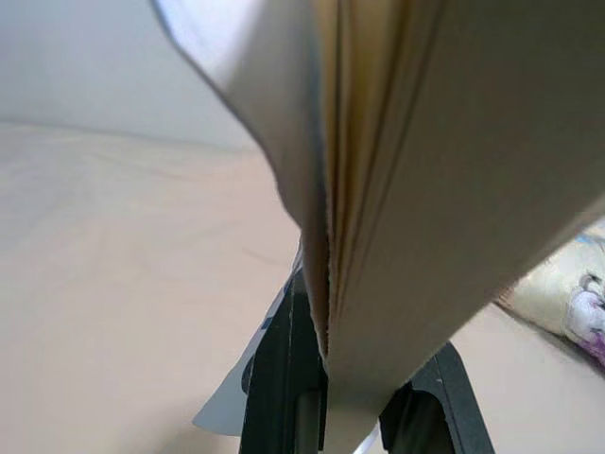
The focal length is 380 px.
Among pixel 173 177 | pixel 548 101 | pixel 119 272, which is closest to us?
pixel 548 101

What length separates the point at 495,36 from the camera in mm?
48

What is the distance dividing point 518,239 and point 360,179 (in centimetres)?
2.6

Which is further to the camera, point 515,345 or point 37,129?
point 37,129

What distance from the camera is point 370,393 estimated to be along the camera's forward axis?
7.2 centimetres

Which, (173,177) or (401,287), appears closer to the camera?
(401,287)

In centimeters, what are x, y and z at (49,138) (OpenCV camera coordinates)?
(-62.6, -20.6, 93.5)

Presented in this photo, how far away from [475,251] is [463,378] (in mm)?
27

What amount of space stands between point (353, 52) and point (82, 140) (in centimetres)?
106.8

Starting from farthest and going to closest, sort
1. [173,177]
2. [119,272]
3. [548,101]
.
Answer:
[173,177], [119,272], [548,101]

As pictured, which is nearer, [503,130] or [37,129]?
[503,130]

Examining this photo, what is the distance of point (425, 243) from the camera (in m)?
0.06

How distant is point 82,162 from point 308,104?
3.174 ft

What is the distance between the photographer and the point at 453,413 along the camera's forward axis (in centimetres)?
6.4

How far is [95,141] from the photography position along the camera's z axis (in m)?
0.96

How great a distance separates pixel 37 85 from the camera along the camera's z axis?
931 millimetres

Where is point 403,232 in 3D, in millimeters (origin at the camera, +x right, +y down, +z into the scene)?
(16, 2, 60)

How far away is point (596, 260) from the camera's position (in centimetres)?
64.8

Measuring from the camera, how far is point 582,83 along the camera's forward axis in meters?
0.05

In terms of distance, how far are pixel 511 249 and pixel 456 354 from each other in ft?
0.09

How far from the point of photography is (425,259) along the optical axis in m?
0.06

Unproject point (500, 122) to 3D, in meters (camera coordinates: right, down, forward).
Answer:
(0.027, -0.014, 0.052)
